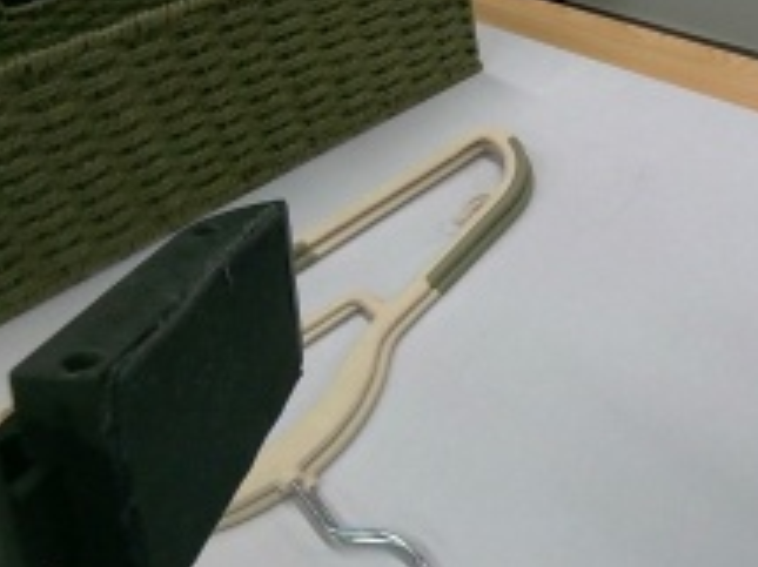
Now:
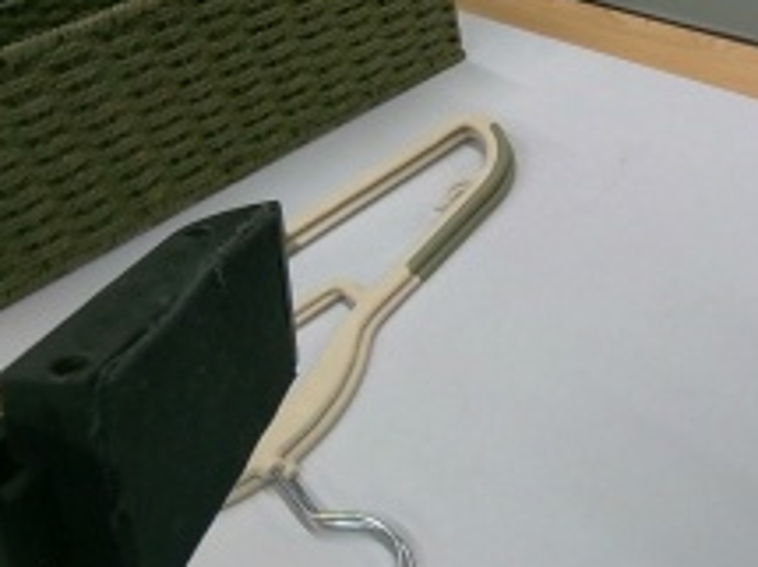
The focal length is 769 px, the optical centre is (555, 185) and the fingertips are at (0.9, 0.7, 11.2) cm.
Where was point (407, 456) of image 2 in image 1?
[427, 471]
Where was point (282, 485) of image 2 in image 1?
[303, 499]
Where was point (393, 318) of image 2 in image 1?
[411, 332]
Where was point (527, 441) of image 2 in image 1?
[546, 459]
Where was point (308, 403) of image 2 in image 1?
[328, 415]
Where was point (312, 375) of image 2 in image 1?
[331, 387]
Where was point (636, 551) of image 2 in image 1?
out of view
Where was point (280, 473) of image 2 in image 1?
[300, 487]
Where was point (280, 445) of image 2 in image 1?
[300, 459]
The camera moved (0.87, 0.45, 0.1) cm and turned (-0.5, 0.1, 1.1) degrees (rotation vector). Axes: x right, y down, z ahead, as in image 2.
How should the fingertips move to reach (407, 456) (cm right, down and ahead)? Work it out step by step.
Same point in image 1: (427, 471)
Lens distortion: small
Corrected for the turn = (427, 471) rotated by (0.5, -0.1, -1.1) degrees = (431, 466)
Disparity in x = 431 − 407 = 24 px
Pixels from centre = 431 − 555 = -124 px
Depth = (focal length × move right − pixels from centre × move ahead) / disparity = (769 × 0.87 − (-124) × 0.1) / 24 = (669.03 − (-12.4)) / 24 = 681.43 / 24 = 28.4 cm
Right of the camera = (x − centre x) × depth / focal length = (407 − 555) × 28.4 / 769 = -5.5 cm
Down from the camera = (y − centre y) × depth / focal length = (456 − 185) × 28.4 / 769 = 10.0 cm
From the fingertips = (right, down, depth) − fingertips = (-5.5, 10.0, 28.4) − (0.9, 0.7, 11.2) = (-6.4, 9.3, 17.2) cm
Between the fingers? no
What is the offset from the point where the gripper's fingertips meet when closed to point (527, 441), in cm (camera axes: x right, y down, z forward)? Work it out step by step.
Same point in image 1: (546, 459)
Lens distortion: small
Corrected for the turn = (546, 459) rotated by (0.5, -0.1, -1.1) degrees = (550, 452)
Disparity in x = 550 − 527 = 23 px
Pixels from centre = 550 − 555 = -5 px
Depth = (focal length × move right − pixels from centre × move ahead) / disparity = (769 × 0.87 − (-5) × 0.1) / 23 = (669.03 − (-0.5)) / 23 = 669.53 / 23 = 29.1 cm
Right of the camera = (x − centre x) × depth / focal length = (527 − 555) × 29.1 / 769 = -1.1 cm
Down from the camera = (y − centre y) × depth / focal length = (441 − 185) × 29.1 / 769 = 9.7 cm
From the fingertips = (right, down, depth) − fingertips = (-1.1, 9.7, 29.1) − (0.9, 0.7, 11.2) = (-2.0, 9.0, 17.9) cm
Between the fingers? no
